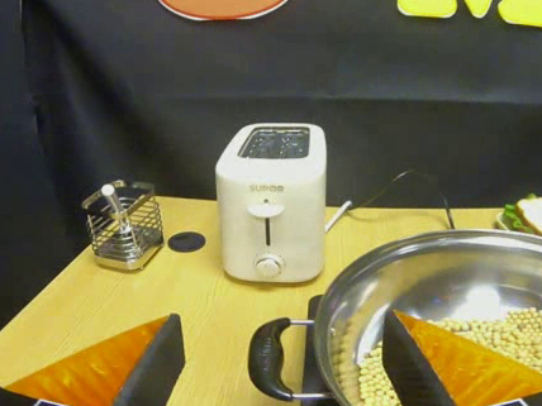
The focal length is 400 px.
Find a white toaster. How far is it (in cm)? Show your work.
Pixel: (271, 165)
Opposite edges: (218, 202), (324, 202)
Apparent span = 324 - 218 = 106 px
Physical span ≈ 10.8 cm
Depth = focal length × physical span / apparent span = 400 × 10.8 / 106 = 40.8 cm
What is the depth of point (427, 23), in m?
0.65
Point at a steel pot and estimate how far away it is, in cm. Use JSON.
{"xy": [474, 275], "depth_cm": 33.5}
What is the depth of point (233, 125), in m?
0.69
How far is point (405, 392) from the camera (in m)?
0.10
